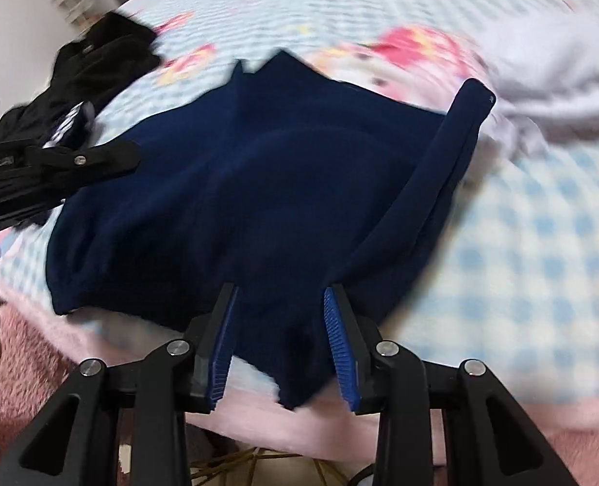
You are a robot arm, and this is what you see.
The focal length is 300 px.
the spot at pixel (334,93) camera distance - 235 millimeters.
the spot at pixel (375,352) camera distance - 79 millimeters.
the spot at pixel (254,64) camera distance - 320 millimeters.
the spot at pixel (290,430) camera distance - 149 millimeters.
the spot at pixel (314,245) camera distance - 170 millimeters.
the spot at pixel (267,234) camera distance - 179 millimeters.
